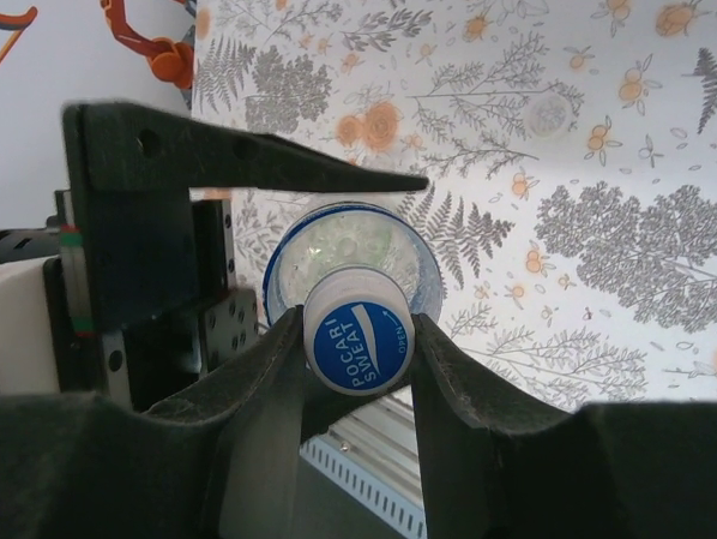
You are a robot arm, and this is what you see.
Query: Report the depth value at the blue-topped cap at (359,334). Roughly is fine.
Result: About 12 cm from the camera.
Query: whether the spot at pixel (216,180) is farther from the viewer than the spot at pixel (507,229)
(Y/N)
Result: N
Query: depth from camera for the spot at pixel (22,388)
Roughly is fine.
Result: About 12 cm.
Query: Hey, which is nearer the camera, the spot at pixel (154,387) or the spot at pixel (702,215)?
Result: Looks like the spot at pixel (154,387).
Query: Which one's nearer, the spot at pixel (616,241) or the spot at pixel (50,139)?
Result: Closer: the spot at pixel (616,241)
